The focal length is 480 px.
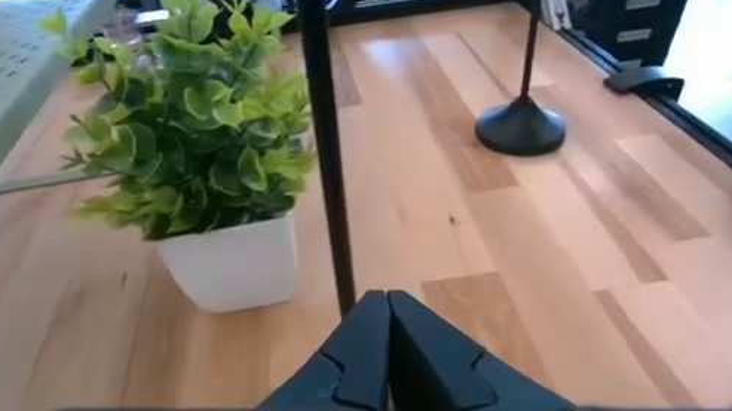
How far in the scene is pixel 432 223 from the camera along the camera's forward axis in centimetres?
33.8

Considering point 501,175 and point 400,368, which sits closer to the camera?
point 400,368

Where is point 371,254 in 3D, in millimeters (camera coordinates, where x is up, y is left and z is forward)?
(-33, -4, 318)

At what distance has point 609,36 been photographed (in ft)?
2.417

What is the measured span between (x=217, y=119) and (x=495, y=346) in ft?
0.598

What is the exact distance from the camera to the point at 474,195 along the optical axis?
1.182 ft

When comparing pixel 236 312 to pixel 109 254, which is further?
pixel 109 254

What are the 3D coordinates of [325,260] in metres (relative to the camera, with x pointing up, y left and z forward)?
(-0.037, 0.027, 0.317)

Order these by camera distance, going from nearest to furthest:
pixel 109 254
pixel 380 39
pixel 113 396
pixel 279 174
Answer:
pixel 279 174, pixel 113 396, pixel 109 254, pixel 380 39

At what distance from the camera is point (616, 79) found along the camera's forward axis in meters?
0.474

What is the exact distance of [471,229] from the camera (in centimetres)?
33.1

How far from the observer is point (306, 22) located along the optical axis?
101 mm

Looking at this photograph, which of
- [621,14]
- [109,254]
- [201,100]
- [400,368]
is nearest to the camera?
[400,368]

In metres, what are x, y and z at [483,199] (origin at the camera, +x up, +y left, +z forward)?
(0.004, -0.085, 0.355)

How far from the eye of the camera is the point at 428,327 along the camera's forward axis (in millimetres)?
84

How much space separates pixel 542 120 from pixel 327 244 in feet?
0.686

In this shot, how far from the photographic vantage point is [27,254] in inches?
13.54

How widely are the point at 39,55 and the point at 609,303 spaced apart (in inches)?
13.29

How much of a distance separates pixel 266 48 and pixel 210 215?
82 mm

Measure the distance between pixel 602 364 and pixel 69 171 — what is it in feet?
1.485

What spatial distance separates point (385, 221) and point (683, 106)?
0.971 feet

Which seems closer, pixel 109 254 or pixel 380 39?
pixel 109 254

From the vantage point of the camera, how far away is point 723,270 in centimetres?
28.6
